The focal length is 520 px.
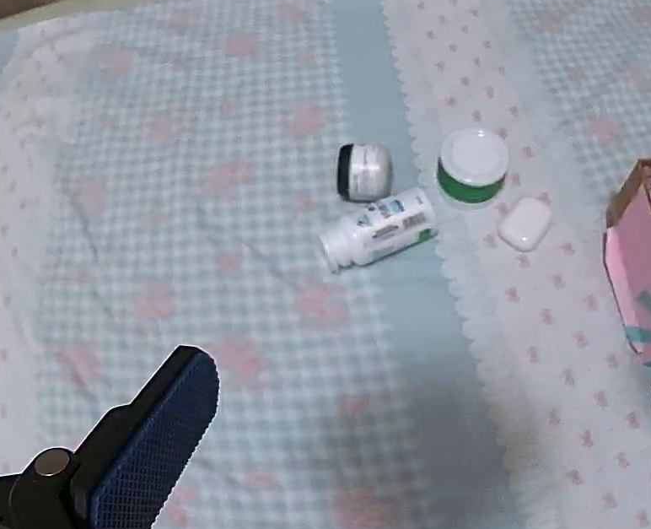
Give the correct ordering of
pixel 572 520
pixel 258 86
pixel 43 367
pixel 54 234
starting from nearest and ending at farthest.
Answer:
pixel 572 520 < pixel 43 367 < pixel 54 234 < pixel 258 86

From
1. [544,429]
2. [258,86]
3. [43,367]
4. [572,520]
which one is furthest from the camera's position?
[258,86]

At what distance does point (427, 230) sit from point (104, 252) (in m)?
0.330

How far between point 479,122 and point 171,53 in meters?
0.406

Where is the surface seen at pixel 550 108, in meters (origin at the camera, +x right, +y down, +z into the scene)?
(0.258, -0.181, 0.544)

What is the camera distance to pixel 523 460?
389 millimetres

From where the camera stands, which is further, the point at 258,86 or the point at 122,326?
the point at 258,86

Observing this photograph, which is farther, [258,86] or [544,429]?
[258,86]

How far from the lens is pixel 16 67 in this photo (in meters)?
0.652

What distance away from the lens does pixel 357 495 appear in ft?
1.284

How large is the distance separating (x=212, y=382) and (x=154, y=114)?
0.543 meters

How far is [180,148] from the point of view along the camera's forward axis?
55.7 centimetres

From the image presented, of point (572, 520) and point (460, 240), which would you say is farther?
point (460, 240)

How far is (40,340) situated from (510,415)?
452 millimetres

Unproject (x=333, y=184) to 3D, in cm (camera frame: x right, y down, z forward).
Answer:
(0.8, -8.1, 52.4)

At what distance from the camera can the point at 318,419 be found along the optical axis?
423 millimetres

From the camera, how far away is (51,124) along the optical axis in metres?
0.593

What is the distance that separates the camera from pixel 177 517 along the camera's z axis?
389 mm

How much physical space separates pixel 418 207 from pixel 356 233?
2.42 inches

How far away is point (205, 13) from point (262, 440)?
0.554 metres

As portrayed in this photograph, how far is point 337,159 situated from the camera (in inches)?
21.16

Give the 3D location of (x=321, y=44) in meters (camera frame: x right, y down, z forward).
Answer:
(-0.013, -0.274, 0.615)

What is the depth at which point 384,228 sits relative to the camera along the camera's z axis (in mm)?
455
